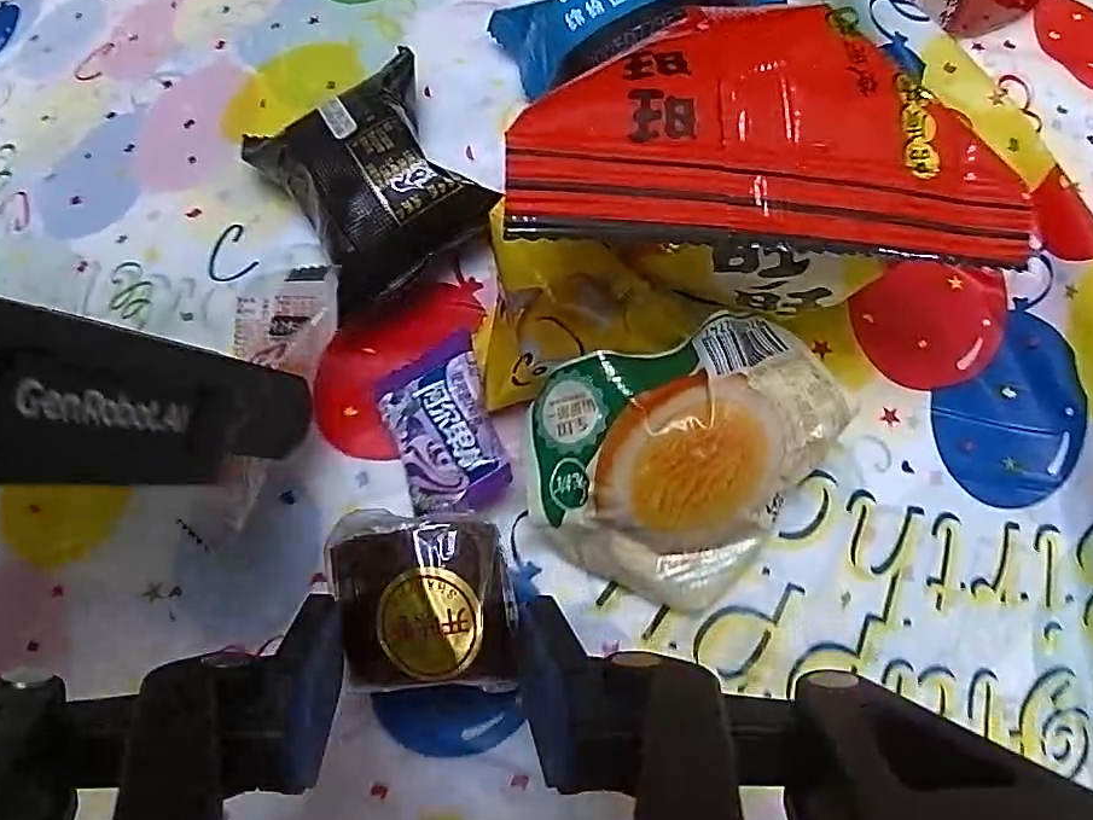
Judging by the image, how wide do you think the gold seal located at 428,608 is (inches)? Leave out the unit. 0.6
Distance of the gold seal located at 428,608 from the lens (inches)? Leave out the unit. 5.5
